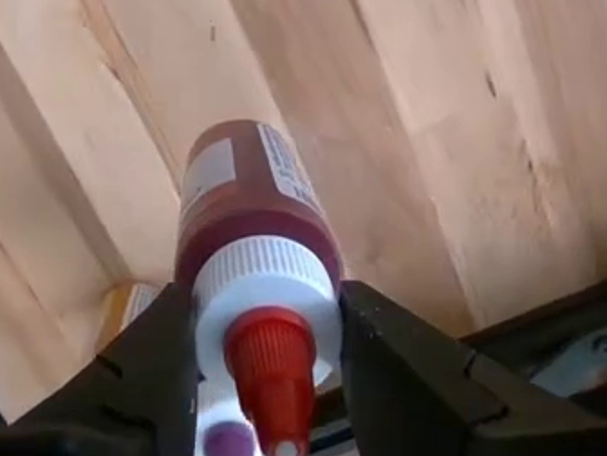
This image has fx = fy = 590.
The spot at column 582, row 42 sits 0.24 metres from the camera.
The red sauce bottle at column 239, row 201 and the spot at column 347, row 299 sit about 0.03 metres from each other.
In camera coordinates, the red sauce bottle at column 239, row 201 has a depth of 0.12 metres.
